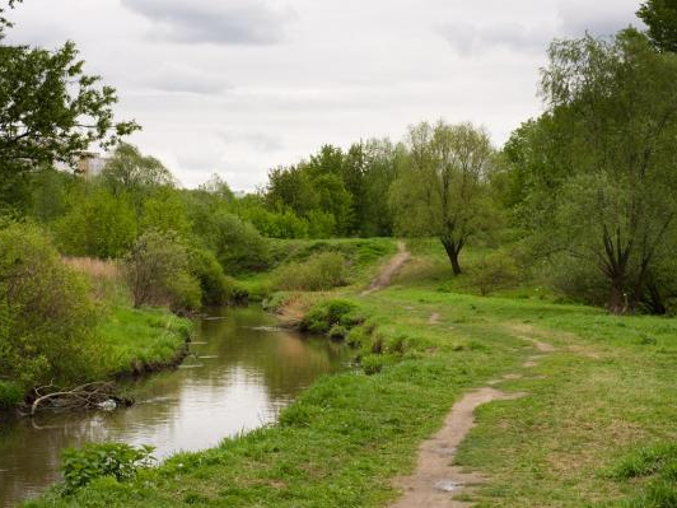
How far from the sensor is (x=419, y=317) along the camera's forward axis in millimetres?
42653

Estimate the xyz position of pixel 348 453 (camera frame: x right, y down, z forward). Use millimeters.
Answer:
(180, 3756, 14804)

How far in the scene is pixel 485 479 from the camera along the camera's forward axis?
12.6 m

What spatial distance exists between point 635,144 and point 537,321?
10651 millimetres

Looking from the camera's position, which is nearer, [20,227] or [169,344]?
[20,227]

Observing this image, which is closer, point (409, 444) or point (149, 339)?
point (409, 444)

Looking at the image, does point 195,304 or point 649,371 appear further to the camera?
point 195,304

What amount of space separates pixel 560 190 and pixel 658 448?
32.5m

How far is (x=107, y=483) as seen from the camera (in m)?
13.0

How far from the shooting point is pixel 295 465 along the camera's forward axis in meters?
13.9

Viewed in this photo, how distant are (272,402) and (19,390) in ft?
27.6

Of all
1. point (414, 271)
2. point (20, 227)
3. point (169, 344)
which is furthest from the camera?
point (414, 271)

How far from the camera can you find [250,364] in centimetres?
3610

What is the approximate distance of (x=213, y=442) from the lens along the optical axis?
21747 mm

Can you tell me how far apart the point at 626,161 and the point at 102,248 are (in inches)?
1646

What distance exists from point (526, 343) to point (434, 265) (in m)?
43.3

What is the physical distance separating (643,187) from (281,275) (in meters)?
38.9

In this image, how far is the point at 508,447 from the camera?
14.7 meters

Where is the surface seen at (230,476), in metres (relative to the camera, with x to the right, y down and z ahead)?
(-1.79, 3.70, 13.11)

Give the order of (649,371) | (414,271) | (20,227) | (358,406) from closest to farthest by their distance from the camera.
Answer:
(358,406) → (649,371) → (20,227) → (414,271)

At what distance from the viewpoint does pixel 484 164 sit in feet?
226

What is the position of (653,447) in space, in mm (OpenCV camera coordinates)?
(5097, 3130, 12701)

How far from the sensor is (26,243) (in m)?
27.4
